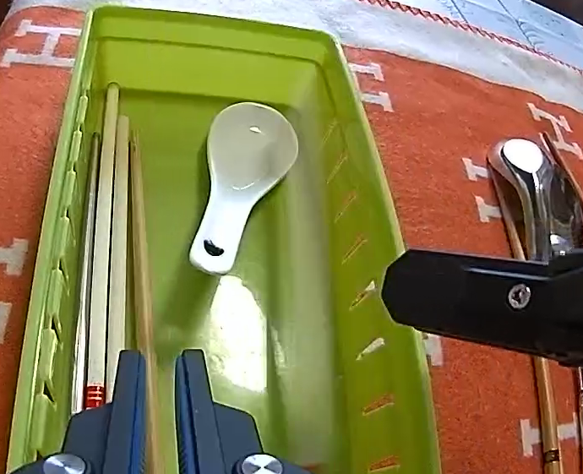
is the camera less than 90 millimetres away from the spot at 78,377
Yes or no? No.
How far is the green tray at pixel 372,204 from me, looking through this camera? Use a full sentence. The green tray at pixel 372,204 is at a depth of 194 millimetres.
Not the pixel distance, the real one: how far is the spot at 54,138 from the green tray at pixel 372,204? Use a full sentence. The distance separating the spot at 54,138 and the green tray at pixel 372,204 is roughly 141 millimetres.
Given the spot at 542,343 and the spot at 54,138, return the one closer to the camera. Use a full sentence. When the spot at 542,343 and the spot at 54,138 are compared by distance to the camera, the closer is the spot at 542,343.
